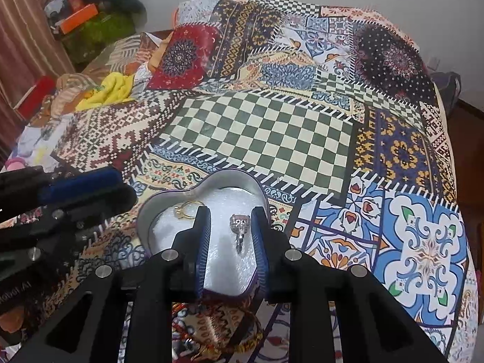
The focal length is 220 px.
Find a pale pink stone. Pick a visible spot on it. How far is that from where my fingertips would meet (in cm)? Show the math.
Where the fingertips would meet: pixel (229, 220), depth ≈ 12.9 cm
Pale pink stone: pixel (240, 227), depth ≈ 15.2 cm
Forward = object depth - fingertip depth = 15.2 - 12.9 = 2.3 cm
Right of the fingertips ≈ 0.8 cm
Down from the fingertips ≈ 1.2 cm
Straight-line distance = √(forward² + right² + down²) = √(2.3² + 0.8² + 1.2²) = 2.7 cm
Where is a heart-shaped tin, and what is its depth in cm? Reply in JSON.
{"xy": [231, 174], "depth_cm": 17.5}
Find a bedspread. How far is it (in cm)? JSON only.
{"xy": [270, 132], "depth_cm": 22.9}
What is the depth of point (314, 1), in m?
0.953
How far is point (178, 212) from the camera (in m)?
0.166
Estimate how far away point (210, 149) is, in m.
0.231
